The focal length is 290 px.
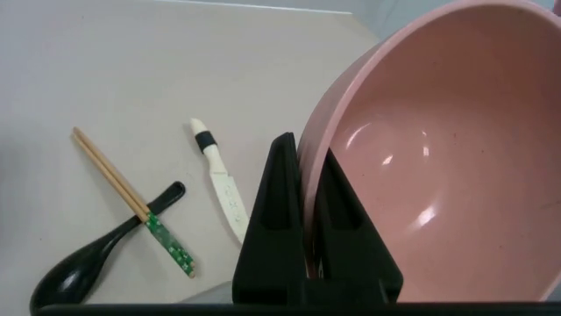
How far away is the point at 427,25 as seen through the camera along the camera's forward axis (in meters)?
0.106

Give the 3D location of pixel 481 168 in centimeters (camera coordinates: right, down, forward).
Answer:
(11.6, 0.4, 16.3)

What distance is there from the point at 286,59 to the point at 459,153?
51.2 centimetres

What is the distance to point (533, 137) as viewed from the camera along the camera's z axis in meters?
0.146

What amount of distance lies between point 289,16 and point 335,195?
2.586 ft

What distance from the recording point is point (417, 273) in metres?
0.159

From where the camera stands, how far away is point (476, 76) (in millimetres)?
139

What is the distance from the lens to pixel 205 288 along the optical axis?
0.291 metres

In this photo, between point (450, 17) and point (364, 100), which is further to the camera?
point (364, 100)

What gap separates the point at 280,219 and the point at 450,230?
0.129 m

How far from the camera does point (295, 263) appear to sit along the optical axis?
2.82 inches

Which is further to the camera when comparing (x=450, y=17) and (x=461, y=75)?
(x=461, y=75)

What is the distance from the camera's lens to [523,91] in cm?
13.7

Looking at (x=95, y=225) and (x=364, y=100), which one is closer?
(x=364, y=100)

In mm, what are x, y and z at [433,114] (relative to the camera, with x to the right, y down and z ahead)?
(87, -26, 160)

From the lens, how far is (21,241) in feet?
0.894

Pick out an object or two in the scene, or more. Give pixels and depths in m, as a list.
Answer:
- black spoon (96,258): 0.259 m
- small cream knife (219,179): 0.365 m
- bowl (438,167): 0.169 m

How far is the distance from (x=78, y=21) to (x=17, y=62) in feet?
0.477
